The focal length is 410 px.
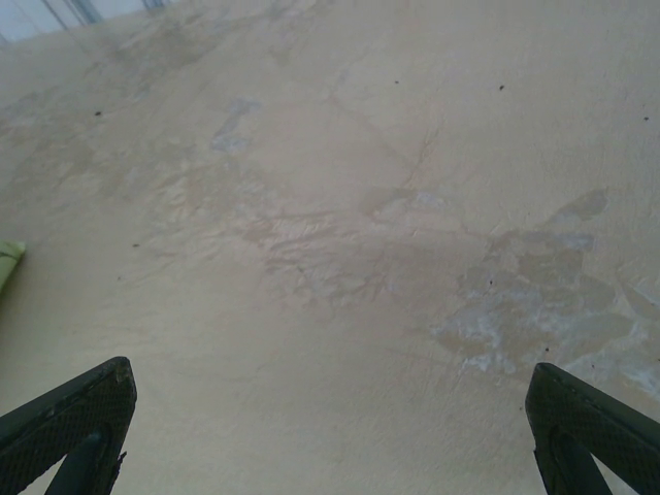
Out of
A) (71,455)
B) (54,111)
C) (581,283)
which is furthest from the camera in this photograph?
(54,111)

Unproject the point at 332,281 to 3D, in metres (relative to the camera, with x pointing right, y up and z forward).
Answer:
(0.003, -0.019, 0.220)

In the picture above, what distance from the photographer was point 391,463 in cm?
17.0

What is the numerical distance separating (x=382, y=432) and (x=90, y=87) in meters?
0.41

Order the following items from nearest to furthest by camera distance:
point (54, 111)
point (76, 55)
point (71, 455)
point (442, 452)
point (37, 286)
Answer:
point (71, 455) < point (442, 452) < point (37, 286) < point (54, 111) < point (76, 55)

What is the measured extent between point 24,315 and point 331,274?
0.20m

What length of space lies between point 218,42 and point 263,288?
10.51 inches

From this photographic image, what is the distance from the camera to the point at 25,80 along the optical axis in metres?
0.43

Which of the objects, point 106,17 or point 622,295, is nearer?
point 622,295

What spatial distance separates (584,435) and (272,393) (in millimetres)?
147

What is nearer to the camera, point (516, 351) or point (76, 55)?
point (516, 351)

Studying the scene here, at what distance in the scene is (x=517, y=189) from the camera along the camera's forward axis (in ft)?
0.73

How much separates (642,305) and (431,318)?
0.298ft

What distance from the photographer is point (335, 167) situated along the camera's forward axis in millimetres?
261

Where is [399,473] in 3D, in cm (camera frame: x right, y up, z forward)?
(3.0, -9.5, 16.7)

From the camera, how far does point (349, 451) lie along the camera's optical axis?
0.577 ft

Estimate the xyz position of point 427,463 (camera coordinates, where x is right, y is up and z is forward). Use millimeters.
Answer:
(41, -90, 167)

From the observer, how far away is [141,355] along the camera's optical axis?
0.741 ft

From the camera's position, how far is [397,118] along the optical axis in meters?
0.27

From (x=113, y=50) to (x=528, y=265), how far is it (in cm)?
44.4

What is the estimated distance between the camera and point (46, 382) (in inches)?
9.13

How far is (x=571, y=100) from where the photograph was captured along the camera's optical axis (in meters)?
0.24
